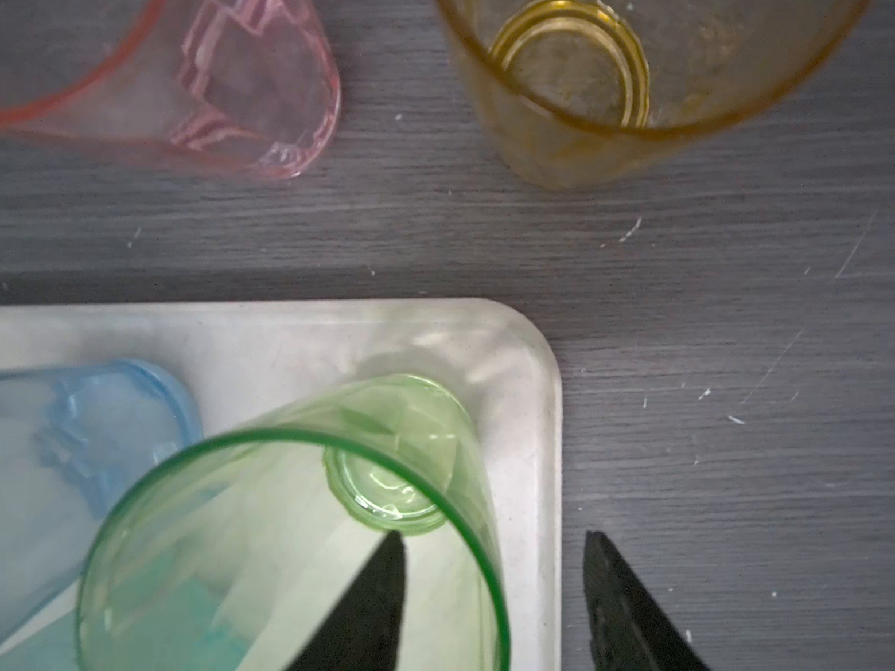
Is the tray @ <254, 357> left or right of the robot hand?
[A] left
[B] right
A

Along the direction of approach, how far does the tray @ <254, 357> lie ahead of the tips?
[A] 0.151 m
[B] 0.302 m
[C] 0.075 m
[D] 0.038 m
C

